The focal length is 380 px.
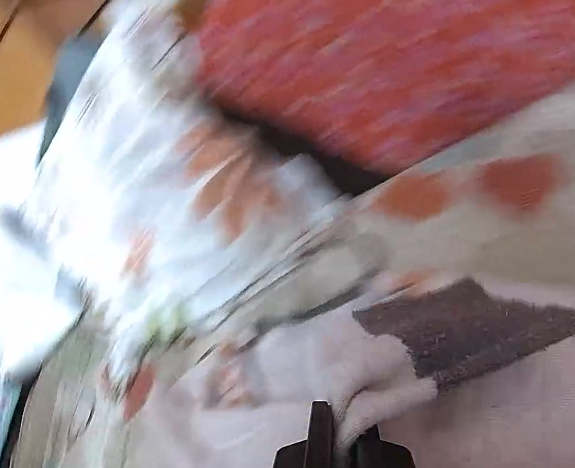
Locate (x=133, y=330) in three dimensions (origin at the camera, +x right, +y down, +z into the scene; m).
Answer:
(-0.229, 0.130, 0.518)

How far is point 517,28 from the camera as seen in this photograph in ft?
1.055

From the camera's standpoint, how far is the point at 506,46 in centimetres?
33.8

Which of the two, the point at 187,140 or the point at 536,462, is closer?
the point at 536,462

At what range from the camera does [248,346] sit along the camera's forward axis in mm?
395

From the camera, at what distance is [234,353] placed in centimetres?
40.6

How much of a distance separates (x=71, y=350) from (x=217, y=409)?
556mm

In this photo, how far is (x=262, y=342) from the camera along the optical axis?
0.381m

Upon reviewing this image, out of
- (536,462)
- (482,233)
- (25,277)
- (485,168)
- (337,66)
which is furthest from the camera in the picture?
(25,277)

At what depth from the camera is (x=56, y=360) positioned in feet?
2.328

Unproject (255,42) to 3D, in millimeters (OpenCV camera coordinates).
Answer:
(-40, -215, 387)

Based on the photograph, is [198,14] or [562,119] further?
[198,14]

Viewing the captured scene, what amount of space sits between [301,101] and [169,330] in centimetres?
33.6

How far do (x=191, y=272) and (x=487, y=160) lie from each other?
0.353 m

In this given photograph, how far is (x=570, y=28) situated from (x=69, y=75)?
0.695 metres

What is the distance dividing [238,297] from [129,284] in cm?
15.5

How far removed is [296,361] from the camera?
32.6 centimetres

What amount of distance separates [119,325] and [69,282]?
299 millimetres

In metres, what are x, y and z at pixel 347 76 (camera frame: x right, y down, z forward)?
(0.061, -0.179, 0.401)

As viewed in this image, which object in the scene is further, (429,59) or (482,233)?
(429,59)

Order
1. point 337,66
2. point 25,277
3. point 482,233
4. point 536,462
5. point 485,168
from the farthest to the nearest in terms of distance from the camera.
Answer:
point 25,277 > point 337,66 > point 485,168 > point 482,233 > point 536,462

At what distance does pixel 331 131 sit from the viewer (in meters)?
0.449

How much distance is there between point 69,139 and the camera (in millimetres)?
445
